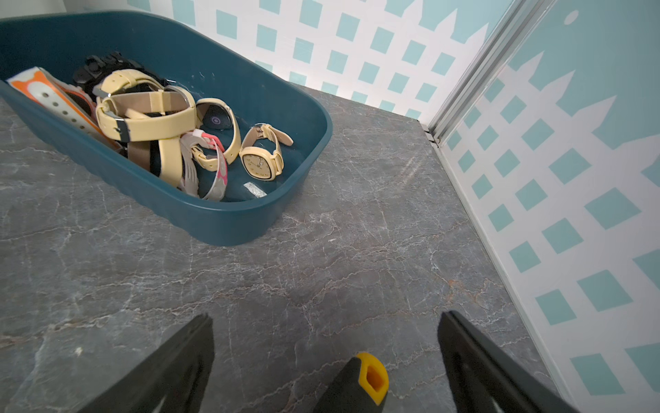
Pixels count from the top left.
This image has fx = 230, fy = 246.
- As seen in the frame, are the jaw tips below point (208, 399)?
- No.
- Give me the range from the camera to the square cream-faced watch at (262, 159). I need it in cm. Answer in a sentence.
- The camera is separated from the square cream-faced watch at (262, 159) by 21.4 cm.
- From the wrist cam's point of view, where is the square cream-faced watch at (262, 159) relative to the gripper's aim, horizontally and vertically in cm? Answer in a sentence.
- Pointing the fingers straight at the square cream-faced watch at (262, 159) calls for a shift of 6.0 cm left and 2.4 cm up.
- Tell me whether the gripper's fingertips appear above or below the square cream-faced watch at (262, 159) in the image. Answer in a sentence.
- In the image, the gripper's fingertips are below the square cream-faced watch at (262, 159).
